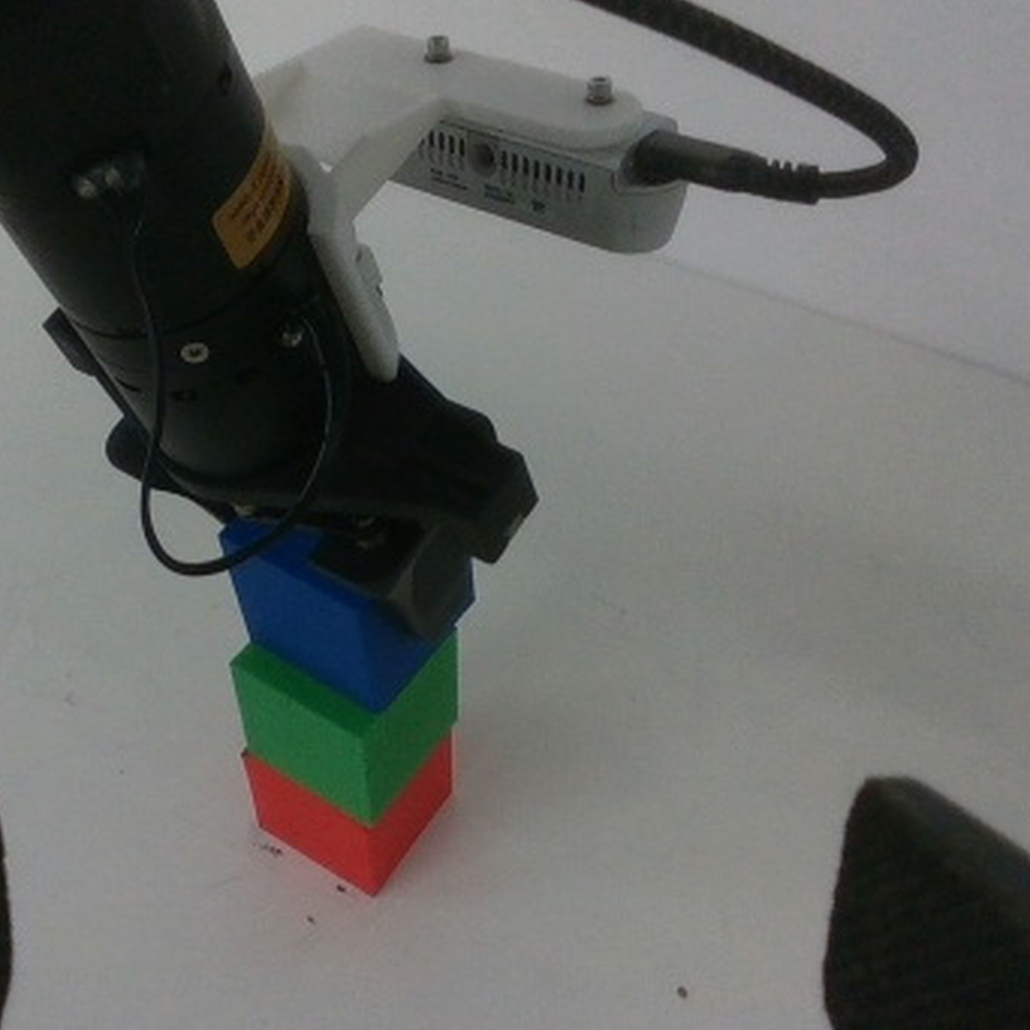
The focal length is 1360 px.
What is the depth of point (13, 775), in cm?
50.3
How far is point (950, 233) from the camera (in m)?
0.578
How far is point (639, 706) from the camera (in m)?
0.509
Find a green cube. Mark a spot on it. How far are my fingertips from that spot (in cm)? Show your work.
Where the fingertips would meet: pixel (420, 881), depth ~ 11.9 cm
Green cube: pixel (353, 751), depth ~ 39.5 cm
Forward = object depth - fingertip depth = 39.5 - 11.9 = 27.6 cm
Right of the fingertips ~ -0.4 cm
Down from the fingertips ~ 3.6 cm
Distance = sqrt(forward**2 + right**2 + down**2) = sqrt(27.6**2 + (-0.4)**2 + 3.6**2) = 27.8 cm
